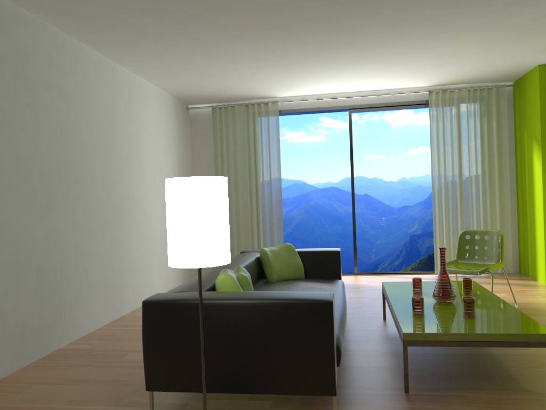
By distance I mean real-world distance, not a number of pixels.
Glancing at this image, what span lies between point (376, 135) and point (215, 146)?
22.7ft

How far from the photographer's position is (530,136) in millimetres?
5970

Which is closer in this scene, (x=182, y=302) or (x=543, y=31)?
(x=182, y=302)

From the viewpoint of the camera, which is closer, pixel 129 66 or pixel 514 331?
pixel 514 331

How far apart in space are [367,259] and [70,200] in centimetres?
1004

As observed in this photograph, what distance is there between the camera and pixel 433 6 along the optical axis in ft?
12.4

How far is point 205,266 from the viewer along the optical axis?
2052 mm

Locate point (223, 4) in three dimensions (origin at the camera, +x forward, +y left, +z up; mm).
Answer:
(3594, 375, 1526)

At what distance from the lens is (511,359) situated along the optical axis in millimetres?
3194

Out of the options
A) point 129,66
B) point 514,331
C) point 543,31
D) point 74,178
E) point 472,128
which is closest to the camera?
point 514,331

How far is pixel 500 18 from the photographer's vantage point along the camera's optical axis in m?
4.12

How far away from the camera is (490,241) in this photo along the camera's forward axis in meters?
4.72

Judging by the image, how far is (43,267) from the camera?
145 inches

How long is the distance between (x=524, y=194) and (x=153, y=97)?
497 centimetres

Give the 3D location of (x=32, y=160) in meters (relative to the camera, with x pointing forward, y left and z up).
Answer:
(3.59, 1.82, 0.33)

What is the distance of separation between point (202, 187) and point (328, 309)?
882mm

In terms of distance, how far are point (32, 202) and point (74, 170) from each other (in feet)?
2.12

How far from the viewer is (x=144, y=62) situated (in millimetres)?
4965

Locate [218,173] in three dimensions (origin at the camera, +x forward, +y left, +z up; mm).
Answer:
(7067, 809, 474)

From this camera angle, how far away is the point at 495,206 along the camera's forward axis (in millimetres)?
6489

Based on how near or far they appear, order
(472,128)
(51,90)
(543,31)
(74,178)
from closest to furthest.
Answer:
1. (51,90)
2. (74,178)
3. (543,31)
4. (472,128)

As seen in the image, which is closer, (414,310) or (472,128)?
(414,310)

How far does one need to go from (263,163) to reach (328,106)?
126 cm
